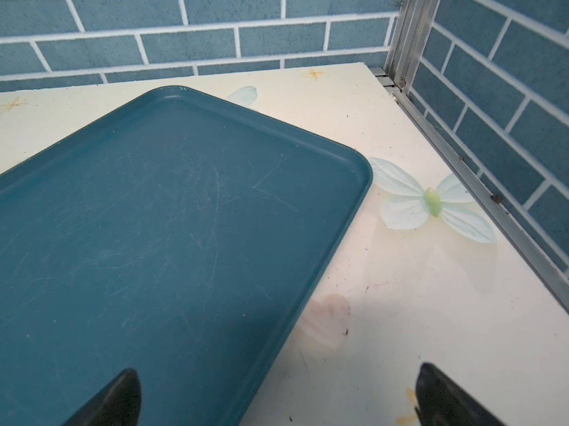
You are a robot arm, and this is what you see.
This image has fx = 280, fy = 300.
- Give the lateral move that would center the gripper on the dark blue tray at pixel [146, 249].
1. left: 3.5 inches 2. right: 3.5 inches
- 1. left: 3.5 inches
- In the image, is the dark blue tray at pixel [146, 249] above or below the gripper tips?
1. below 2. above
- 2. above
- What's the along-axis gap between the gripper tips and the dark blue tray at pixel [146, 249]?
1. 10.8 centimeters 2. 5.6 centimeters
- 1. 10.8 centimeters
